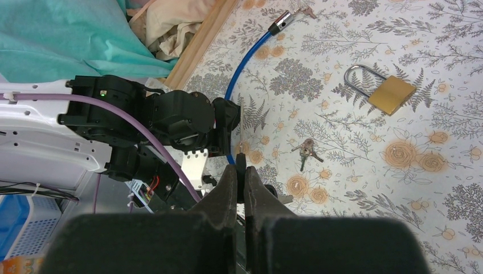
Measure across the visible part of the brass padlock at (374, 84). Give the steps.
Real span ≈ 11.8 cm
Endpoints: (348, 68), (404, 102)
Span in pixels = √((404 - 348)² + (102 - 68)²) = 66 px
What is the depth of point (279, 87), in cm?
53.0
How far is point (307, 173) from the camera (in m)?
0.443
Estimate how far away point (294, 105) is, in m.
0.498
